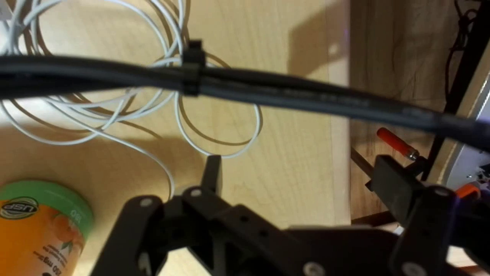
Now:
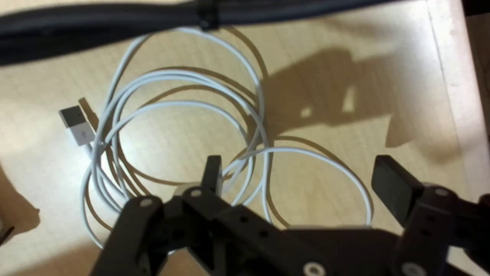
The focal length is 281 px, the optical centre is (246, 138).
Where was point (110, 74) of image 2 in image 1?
out of view
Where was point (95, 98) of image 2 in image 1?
out of view
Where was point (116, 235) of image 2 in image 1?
on the gripper
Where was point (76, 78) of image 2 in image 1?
out of view
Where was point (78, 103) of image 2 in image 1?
out of view
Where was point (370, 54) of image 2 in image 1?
out of view
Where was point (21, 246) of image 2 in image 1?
out of view
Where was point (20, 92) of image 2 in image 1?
out of view
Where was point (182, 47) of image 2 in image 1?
out of view
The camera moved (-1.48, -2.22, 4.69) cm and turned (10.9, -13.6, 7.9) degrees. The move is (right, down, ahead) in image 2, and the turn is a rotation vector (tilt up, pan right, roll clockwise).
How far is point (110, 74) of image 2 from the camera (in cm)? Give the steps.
In image 1: out of view, so can't triangulate
Estimated depth ~ 18.1 cm
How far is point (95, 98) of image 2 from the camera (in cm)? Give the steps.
In image 1: out of view, so can't triangulate
Estimated depth ~ 18.5 cm
